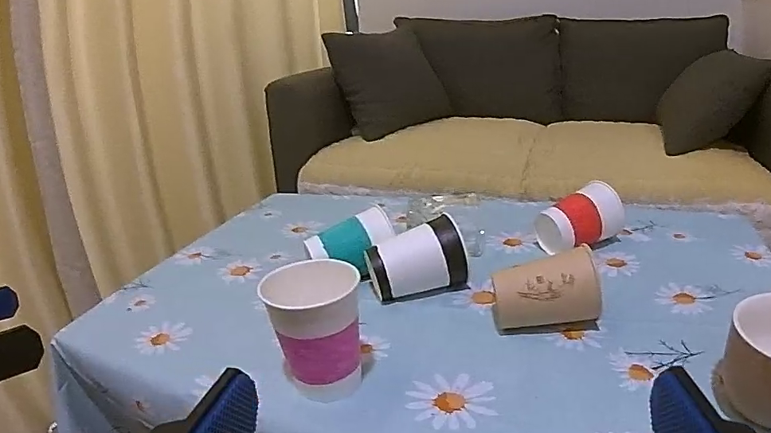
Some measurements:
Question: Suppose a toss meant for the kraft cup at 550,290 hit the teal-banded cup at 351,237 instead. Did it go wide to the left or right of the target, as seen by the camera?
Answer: Left

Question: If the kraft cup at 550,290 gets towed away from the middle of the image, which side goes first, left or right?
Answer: Right

